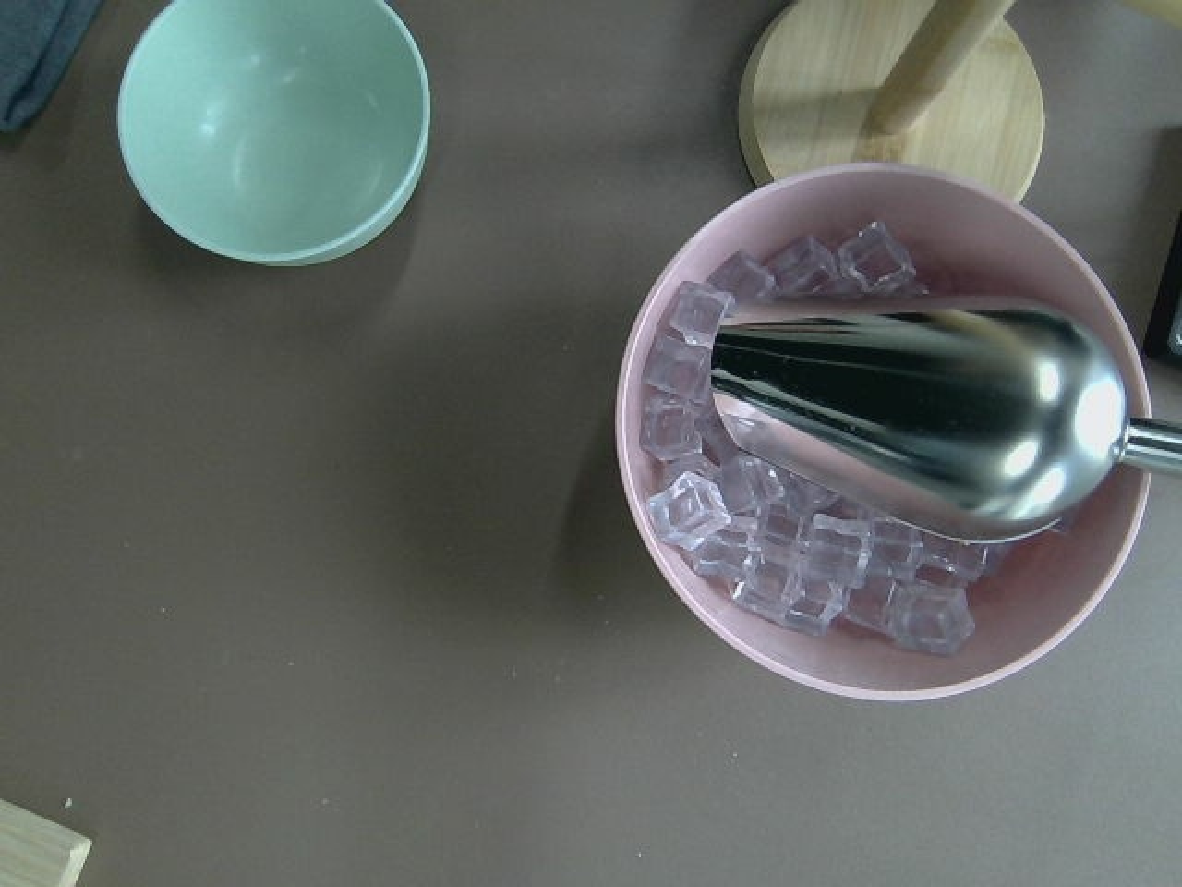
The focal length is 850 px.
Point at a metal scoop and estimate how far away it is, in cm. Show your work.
Pixel: (966, 416)
Edges: (946, 302), (946, 534)
Apparent span = 534 - 302 = 232 px
Physical span: about 8.7 cm
Distance = focal length * physical span / apparent span = 850 * 8.7 / 232 = 31.9 cm
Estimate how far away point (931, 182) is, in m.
0.330
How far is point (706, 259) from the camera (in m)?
0.342
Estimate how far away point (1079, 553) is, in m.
0.330
